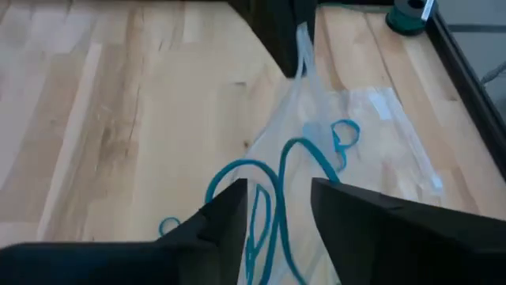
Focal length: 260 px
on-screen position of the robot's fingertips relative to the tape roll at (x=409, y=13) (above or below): below
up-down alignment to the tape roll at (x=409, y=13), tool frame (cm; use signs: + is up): 10.9
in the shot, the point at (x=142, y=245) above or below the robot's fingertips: below
